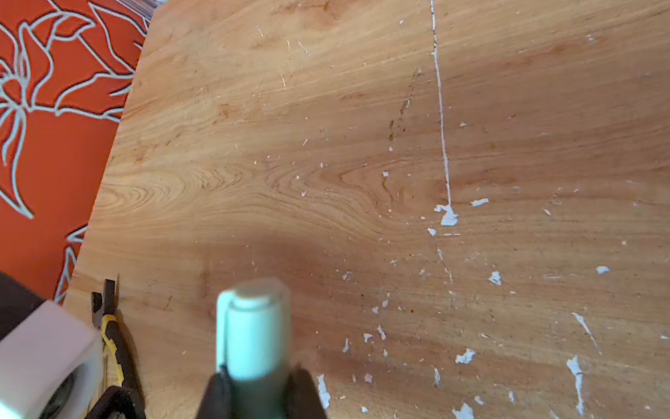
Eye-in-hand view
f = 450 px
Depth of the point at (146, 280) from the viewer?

around 50.5 centimeters

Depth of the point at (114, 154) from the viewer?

around 65.6 centimeters

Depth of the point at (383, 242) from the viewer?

around 33.1 centimeters

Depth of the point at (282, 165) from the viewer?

around 41.7 centimeters

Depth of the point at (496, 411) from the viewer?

around 26.8 centimeters

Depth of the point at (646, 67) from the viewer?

around 26.3 centimeters

